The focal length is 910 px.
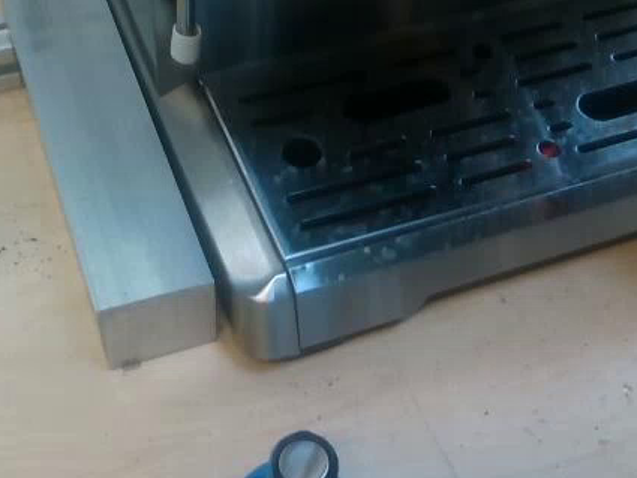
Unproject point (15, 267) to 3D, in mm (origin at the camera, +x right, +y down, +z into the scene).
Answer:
(-146, 14, 436)

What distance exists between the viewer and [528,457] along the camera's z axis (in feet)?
1.312

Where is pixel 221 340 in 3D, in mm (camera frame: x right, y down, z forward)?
(-45, 48, 420)

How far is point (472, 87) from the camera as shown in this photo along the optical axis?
454mm

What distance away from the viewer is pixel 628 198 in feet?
1.417

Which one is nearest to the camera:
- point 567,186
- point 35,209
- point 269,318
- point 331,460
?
point 331,460

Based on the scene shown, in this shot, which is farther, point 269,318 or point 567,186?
point 567,186

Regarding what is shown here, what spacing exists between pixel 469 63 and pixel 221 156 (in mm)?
137

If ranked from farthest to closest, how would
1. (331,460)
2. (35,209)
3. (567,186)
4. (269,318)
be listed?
(35,209) → (567,186) → (269,318) → (331,460)

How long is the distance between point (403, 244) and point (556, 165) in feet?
0.286

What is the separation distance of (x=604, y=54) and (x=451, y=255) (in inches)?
5.87

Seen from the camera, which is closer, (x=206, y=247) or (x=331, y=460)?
(x=331, y=460)

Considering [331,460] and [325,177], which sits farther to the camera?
[325,177]

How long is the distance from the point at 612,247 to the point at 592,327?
0.052 metres

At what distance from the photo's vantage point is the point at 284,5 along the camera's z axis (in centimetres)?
43.0

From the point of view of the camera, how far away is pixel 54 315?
1.384 ft

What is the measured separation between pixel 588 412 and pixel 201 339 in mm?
180

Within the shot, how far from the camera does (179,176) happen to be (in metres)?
0.416

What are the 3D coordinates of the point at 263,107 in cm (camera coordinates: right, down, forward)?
(-2.6, -6.2, 43.3)

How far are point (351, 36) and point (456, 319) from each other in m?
0.150

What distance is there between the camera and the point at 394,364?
422 millimetres

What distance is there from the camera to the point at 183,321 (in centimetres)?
39.5

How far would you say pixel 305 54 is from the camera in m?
0.454
